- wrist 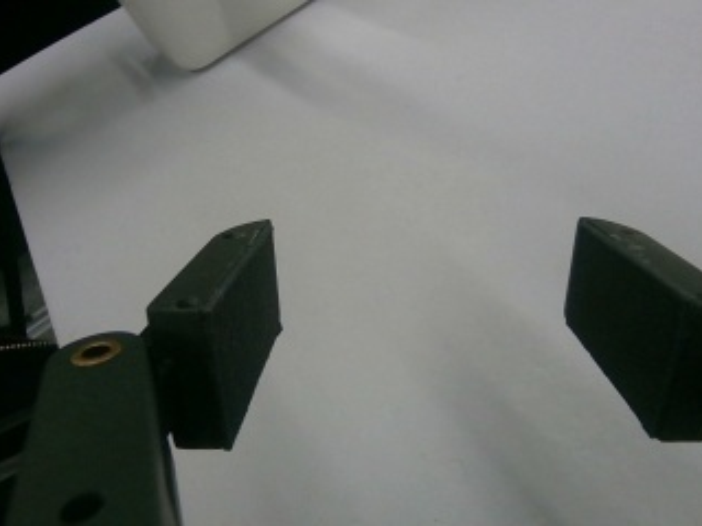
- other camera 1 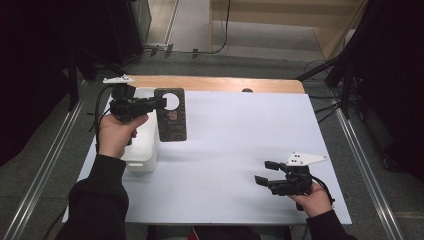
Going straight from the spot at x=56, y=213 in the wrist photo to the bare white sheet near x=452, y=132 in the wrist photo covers 251 millimetres.
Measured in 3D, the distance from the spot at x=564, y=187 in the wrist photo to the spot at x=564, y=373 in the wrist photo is 84 millimetres.
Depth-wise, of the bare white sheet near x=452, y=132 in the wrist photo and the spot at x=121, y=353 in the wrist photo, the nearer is the spot at x=121, y=353 in the wrist photo.
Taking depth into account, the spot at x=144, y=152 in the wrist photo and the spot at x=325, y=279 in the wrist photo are 190 millimetres apart.
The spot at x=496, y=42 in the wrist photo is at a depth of 272 millimetres.
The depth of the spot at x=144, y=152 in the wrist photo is 325 millimetres.
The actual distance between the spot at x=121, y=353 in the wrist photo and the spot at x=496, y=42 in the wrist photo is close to 273 millimetres.
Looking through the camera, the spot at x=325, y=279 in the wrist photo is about 208 millimetres away.
